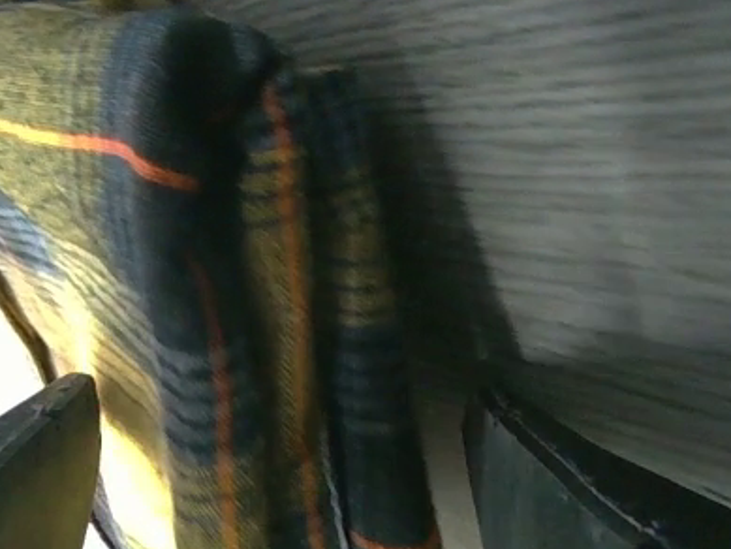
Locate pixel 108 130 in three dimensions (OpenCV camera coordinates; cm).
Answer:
(-3.1, -1.7, 9.7)

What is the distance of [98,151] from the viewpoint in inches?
3.94

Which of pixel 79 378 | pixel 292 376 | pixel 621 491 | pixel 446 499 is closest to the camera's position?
pixel 621 491

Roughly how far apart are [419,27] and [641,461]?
0.241 feet

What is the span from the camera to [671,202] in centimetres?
9.5

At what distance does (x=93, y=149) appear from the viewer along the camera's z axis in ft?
0.33

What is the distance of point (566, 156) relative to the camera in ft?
0.34

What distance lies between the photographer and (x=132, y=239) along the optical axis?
101mm

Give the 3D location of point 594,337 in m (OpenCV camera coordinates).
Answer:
(0.032, 0.009, 0.119)

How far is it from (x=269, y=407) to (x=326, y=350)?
0.01 metres

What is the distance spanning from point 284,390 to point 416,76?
0.05 m

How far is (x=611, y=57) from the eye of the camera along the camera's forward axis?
8.9 centimetres

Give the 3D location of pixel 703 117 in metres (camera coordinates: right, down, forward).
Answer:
(0.034, -0.016, 0.085)

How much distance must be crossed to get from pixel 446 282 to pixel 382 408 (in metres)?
0.03

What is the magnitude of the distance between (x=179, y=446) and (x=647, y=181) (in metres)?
0.07

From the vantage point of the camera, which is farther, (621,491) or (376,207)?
(376,207)

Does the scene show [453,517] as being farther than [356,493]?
Yes

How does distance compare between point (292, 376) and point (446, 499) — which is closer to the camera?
point (292, 376)

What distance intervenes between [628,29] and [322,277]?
0.161 feet

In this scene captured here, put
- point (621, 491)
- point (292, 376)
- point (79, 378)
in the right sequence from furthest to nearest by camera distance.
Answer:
point (79, 378)
point (292, 376)
point (621, 491)

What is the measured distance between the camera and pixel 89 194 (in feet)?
0.35

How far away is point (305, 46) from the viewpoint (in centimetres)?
12.9

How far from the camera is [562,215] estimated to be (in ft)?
0.36
